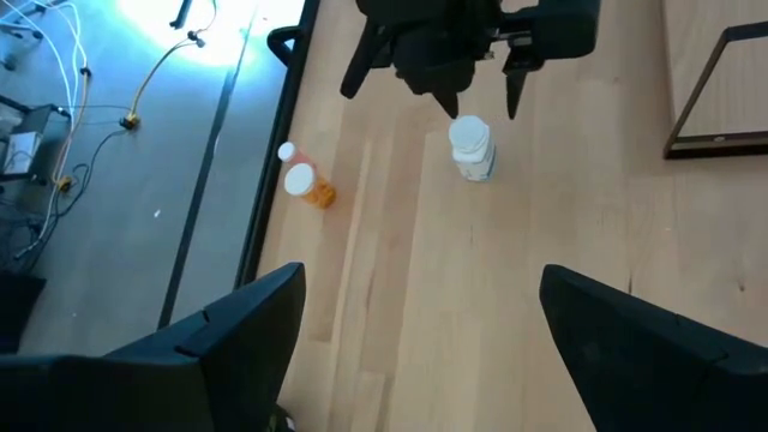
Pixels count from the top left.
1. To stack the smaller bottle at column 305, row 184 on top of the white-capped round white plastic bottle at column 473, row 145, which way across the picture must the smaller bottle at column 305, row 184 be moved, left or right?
Right.
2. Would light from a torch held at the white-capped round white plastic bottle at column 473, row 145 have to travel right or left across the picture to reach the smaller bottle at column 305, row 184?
Left.
